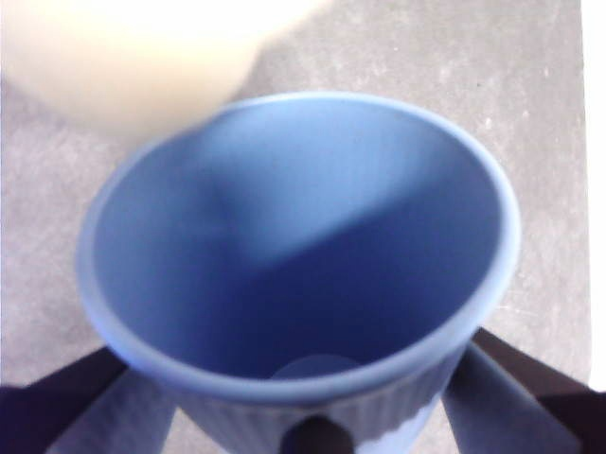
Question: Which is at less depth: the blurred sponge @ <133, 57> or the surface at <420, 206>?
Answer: surface at <420, 206>

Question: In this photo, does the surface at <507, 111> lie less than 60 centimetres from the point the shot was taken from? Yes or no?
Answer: Yes.

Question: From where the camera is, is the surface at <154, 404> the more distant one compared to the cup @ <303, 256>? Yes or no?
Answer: No.

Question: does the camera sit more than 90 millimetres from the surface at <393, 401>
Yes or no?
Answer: No.

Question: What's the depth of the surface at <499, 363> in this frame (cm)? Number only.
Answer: 9.1

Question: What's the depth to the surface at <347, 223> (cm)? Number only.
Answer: 12.7

